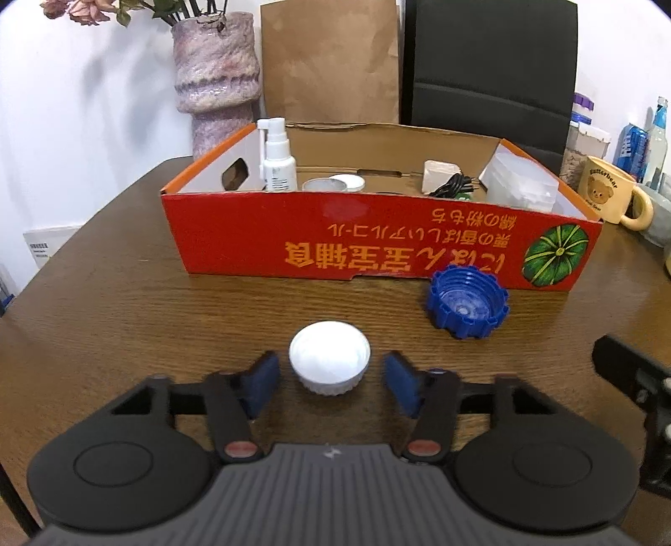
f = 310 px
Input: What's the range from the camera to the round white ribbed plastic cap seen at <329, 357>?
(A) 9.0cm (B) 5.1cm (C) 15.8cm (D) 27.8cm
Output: C
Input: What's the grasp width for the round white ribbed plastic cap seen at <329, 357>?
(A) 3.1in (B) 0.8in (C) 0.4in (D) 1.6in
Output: D
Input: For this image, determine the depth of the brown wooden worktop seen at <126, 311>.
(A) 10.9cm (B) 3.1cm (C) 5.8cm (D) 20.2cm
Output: D
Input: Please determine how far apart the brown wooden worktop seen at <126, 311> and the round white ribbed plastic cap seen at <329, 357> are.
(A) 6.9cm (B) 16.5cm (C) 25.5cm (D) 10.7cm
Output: B
